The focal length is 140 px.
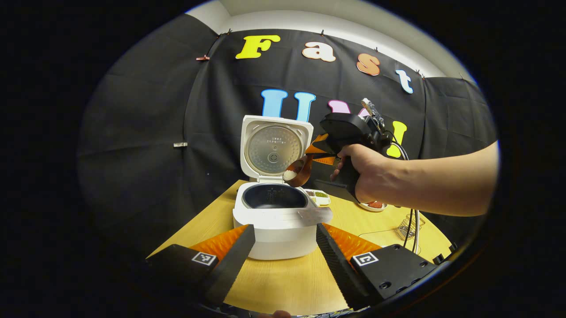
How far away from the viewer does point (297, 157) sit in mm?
510

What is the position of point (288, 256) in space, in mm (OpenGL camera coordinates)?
(11, -278, -290)

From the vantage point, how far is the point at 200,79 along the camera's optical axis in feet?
2.21

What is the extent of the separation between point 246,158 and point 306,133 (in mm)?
229

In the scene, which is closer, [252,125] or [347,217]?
[252,125]

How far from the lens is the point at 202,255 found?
0.06m

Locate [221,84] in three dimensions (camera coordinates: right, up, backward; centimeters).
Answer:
(-40.4, 57.8, -72.0)

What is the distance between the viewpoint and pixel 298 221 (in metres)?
0.26

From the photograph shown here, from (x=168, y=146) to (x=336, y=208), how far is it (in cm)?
103.0

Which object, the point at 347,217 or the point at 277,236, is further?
the point at 347,217

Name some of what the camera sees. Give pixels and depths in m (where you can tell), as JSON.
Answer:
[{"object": "wooden spoon", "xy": [298, 172]}, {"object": "wire holder", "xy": [404, 226]}, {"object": "white rice cooker", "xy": [277, 229], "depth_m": 0.241}]

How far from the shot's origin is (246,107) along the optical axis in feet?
2.54

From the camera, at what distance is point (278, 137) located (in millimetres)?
463

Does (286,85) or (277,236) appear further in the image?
(286,85)

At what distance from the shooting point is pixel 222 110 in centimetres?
77.0

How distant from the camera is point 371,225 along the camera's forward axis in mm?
465

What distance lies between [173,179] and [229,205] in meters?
0.53

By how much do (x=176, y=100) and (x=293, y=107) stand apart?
74.1cm
